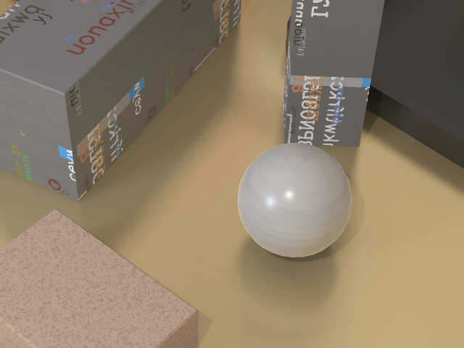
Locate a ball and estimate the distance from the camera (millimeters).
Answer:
(294,200), 427 millimeters

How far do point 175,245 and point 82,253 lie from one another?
6.0 cm

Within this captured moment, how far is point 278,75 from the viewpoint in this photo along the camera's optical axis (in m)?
0.570

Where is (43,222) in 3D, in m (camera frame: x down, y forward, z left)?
(0.023, 0.439, 0.090)

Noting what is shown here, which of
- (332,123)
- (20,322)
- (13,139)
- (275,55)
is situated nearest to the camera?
(20,322)

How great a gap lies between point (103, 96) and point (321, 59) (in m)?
0.115

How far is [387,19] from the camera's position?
1.999 ft

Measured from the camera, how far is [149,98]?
0.523m

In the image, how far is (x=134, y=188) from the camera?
498 millimetres

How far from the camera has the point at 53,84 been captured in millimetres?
441

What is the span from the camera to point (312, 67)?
48.5 cm

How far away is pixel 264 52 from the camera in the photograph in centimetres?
58.6

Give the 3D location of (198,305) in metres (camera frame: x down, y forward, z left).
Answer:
(0.064, 0.444, 0.016)

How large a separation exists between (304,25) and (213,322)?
0.156 metres

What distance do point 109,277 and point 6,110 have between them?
11.1cm

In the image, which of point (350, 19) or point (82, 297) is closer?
point (82, 297)

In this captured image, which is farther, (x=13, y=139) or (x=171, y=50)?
(x=171, y=50)

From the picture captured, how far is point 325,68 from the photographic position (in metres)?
0.486
